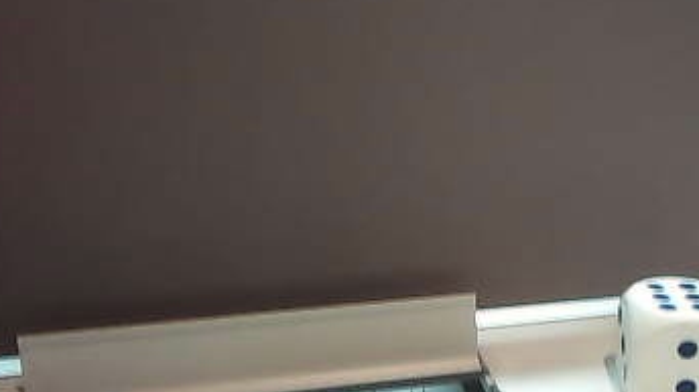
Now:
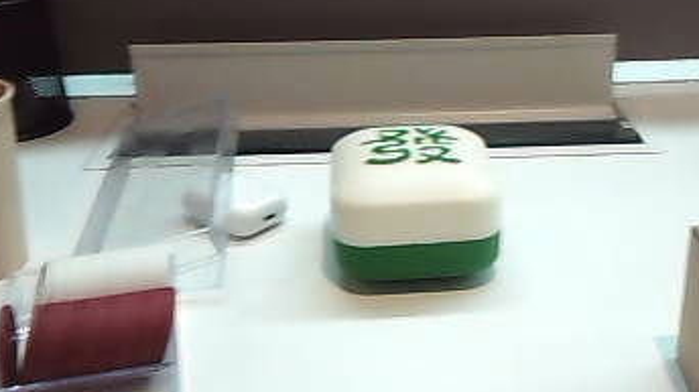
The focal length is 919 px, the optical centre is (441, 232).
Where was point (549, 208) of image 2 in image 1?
out of view
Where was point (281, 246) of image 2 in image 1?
out of view
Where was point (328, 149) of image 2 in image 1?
out of view
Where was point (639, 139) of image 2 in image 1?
out of view
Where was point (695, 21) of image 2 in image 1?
[544, 272]
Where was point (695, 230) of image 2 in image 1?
out of view
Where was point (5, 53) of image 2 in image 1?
out of view
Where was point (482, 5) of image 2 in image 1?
[354, 272]
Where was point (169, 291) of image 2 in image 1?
out of view
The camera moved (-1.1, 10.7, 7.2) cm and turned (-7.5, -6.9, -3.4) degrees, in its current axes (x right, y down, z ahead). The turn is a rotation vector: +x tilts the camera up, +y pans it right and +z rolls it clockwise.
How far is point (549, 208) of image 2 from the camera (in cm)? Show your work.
Match in image 1: out of view, so can't triangulate
Depth by eye ≈ 55.7 cm
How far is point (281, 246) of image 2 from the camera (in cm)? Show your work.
Match in image 1: out of view, so can't triangulate
Depth by eye ≈ 51.3 cm
